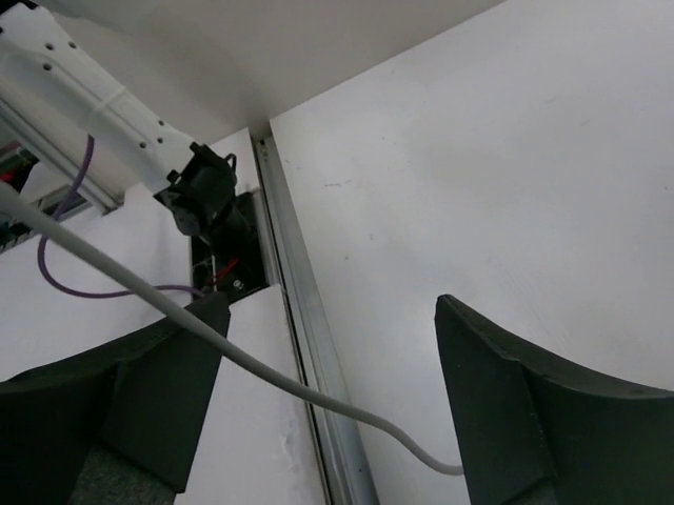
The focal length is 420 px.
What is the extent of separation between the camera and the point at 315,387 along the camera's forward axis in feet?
1.355

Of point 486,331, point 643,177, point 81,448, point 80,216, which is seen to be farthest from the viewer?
point 80,216

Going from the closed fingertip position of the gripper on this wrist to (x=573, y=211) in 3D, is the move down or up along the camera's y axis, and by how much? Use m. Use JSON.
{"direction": "up", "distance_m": 0.058}

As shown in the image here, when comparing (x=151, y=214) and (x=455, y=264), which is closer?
(x=455, y=264)

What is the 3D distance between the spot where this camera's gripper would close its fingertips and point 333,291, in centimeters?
33.1

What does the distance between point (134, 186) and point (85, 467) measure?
833 millimetres

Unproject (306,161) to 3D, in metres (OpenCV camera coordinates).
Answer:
(-0.062, -0.139, 0.654)

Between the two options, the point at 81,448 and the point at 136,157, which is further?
the point at 136,157

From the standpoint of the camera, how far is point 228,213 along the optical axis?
523mm

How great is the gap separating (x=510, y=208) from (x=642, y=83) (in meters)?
0.244

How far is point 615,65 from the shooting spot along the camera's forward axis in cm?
53.7

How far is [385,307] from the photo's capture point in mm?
440

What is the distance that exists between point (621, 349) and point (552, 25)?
542mm

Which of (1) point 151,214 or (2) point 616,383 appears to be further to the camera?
(1) point 151,214

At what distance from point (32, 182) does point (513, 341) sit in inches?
48.61

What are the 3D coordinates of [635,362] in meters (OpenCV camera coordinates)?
(0.230, 0.090, 0.325)

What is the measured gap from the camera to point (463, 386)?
0.365 feet

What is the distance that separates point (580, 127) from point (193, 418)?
1.759 feet

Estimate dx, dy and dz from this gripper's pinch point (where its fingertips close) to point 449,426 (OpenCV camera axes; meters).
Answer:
(0.092, 0.130, 0.197)

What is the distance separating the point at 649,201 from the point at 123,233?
2.471ft

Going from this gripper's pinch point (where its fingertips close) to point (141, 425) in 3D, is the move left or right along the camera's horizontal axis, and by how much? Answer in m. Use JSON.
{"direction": "left", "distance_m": 0.038}

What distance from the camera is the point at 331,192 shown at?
0.587 metres

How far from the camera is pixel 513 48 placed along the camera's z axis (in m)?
0.642

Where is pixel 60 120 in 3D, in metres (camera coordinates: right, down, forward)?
(-0.463, -0.209, 0.662)

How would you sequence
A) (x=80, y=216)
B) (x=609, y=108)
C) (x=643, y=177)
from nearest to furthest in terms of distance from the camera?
(x=643, y=177), (x=609, y=108), (x=80, y=216)

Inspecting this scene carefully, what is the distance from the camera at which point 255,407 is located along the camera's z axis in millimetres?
417

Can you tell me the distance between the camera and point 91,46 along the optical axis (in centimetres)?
62.6
